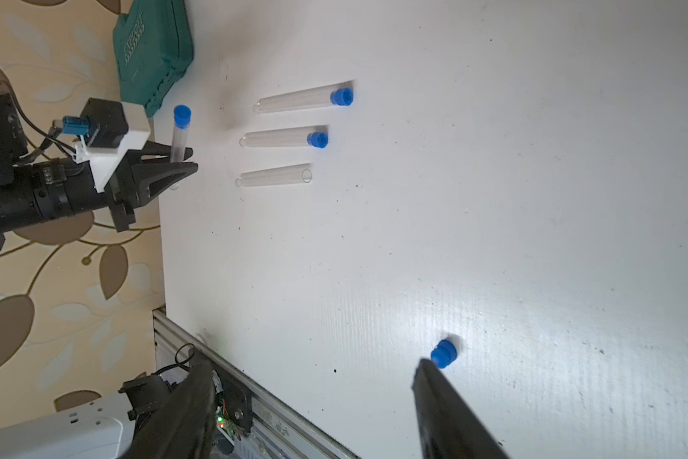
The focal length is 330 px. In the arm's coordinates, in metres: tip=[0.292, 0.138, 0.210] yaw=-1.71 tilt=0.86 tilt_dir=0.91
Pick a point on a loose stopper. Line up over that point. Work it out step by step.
Loose stopper: at (442, 354)
Where the gripper would land: (510, 254)
Error right in the image ≈ -0.043 m
Error up in the image ≈ -0.084 m
Image right, in the arm's axes = (cos(yaw), sin(yaw)) = (cos(-1.71), sin(-1.71)) = (-0.139, -0.990)
Image up, in the arm's axes = (-sin(yaw), cos(yaw)) = (0.990, -0.139)
Move = error right * image right + error up * image up = -0.043 * (-0.139, -0.990) + (-0.084) * (0.990, -0.139) = (-0.077, 0.054) m
Target = tip + move = (0.292, 0.138) + (-0.077, 0.054) = (0.215, 0.192) m
Distance to move = sqrt((-0.077)^2 + 0.054^2) = 0.094 m
Lined up already (within 0.02 m)? 0.094 >= 0.02, so no
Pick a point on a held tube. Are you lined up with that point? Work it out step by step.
Held tube: at (177, 143)
Where the gripper would land: (510, 254)
Error right in the image ≈ -0.363 m
Error up in the image ≈ 0.083 m
Image right, in the arm's axes = (cos(yaw), sin(yaw)) = (cos(-1.71), sin(-1.71)) = (-0.139, -0.990)
Image up, in the arm's axes = (-sin(yaw), cos(yaw)) = (0.990, -0.139)
Move = error right * image right + error up * image up = -0.363 * (-0.139, -0.990) + 0.083 * (0.990, -0.139) = (0.133, 0.348) m
Target = tip + move = (0.292, 0.138) + (0.133, 0.348) = (0.425, 0.486) m
Distance to move = sqrt(0.133^2 + 0.348^2) = 0.373 m
Lined up (within 0.02 m)? 0.373 >= 0.02, so no
